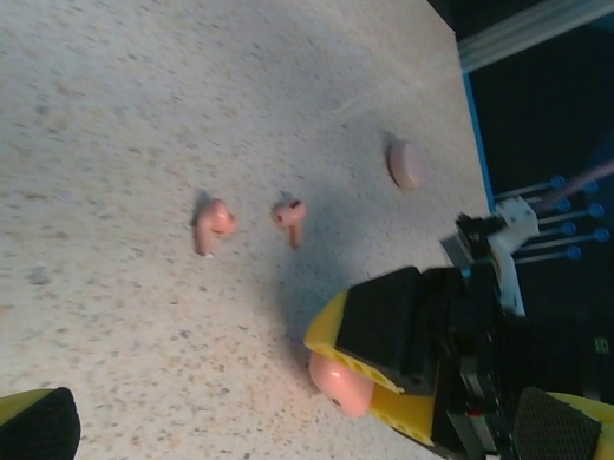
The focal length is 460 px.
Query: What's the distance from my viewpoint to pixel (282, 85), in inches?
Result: 13.3 in
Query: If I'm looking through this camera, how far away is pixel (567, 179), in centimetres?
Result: 70.8 cm
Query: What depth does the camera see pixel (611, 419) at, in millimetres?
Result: 78 mm
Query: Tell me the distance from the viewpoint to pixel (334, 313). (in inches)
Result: 9.4 in
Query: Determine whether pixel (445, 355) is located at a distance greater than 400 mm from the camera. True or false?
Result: false
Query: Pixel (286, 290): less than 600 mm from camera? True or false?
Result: true
